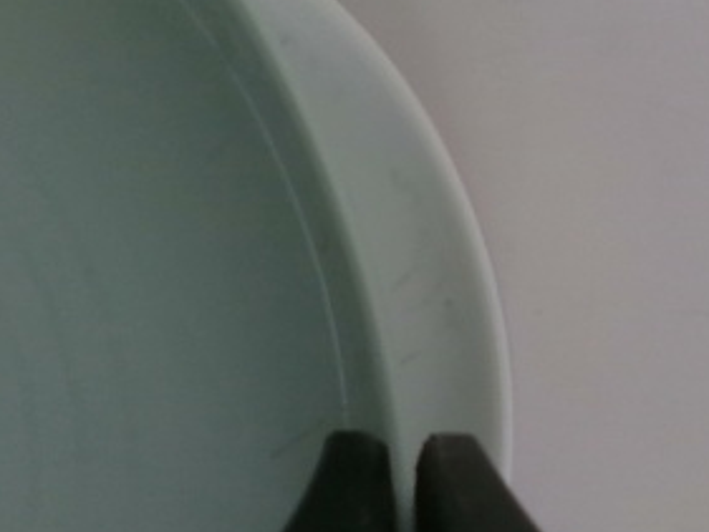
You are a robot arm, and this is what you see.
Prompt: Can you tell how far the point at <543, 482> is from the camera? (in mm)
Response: 206 millimetres.

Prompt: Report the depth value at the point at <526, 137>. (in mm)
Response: 202 millimetres.

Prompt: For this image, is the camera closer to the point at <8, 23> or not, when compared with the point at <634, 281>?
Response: Yes.

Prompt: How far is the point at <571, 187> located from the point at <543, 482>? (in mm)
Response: 53 millimetres.

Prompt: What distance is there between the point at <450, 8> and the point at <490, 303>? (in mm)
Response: 54 millimetres.

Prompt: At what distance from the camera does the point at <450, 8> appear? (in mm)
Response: 203 millimetres.

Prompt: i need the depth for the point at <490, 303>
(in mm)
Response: 205 millimetres.

